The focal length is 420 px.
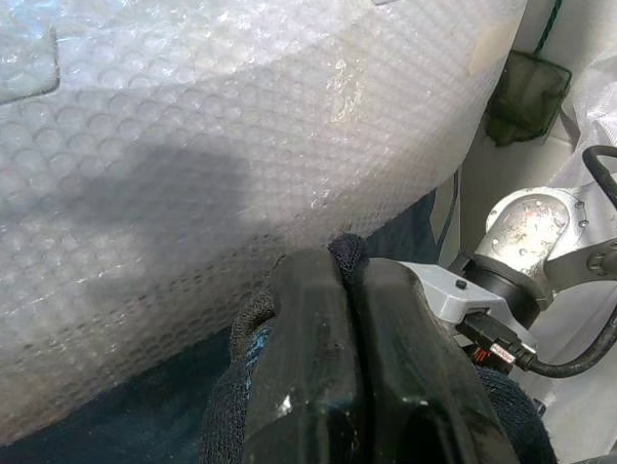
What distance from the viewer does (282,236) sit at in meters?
0.240

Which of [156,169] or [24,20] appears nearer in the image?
[24,20]

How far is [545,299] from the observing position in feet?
0.835

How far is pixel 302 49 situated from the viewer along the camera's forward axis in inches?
7.28

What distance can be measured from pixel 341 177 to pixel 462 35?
11.9 cm

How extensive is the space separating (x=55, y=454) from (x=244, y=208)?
173 mm

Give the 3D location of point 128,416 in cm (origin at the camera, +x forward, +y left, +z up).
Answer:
(25.0, 10.8, -11.1)

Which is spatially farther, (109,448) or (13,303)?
(109,448)

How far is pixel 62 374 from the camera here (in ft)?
0.653

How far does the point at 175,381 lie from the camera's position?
10.20 inches

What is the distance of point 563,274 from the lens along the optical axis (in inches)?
9.76

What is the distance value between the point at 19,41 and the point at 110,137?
0.038 m

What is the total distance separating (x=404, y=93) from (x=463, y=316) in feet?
0.432

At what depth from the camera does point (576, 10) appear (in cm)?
50.8

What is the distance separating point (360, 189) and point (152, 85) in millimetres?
147

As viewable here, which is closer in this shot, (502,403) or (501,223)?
(502,403)

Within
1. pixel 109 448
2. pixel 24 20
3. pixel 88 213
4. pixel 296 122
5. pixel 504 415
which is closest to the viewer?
pixel 504 415

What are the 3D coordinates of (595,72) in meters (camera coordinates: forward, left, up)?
(0.466, -0.323, 0.179)

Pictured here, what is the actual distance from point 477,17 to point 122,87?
22.2 cm

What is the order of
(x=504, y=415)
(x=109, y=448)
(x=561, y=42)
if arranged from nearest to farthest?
(x=504, y=415) < (x=109, y=448) < (x=561, y=42)

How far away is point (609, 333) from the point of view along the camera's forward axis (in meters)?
0.216

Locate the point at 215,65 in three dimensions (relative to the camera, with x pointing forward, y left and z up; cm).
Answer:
(16.3, 3.6, 6.6)

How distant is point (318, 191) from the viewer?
0.782 feet
